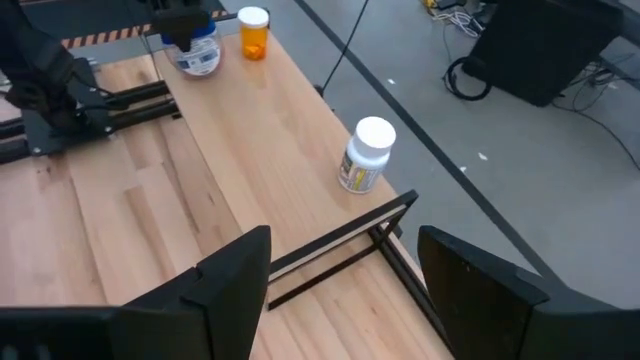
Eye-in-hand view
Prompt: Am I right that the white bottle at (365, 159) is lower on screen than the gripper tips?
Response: No.

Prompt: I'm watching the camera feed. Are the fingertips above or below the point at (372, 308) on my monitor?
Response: The fingertips appear above the point at (372, 308) in the image.

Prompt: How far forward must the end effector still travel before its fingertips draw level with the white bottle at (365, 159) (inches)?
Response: To be level with the white bottle at (365, 159), the gripper must still advance 9.9in.

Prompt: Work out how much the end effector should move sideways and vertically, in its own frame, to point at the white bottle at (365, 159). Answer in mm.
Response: To line the gripper up with the white bottle at (365, 159) in its own frame, it should move 42mm right and 48mm down.

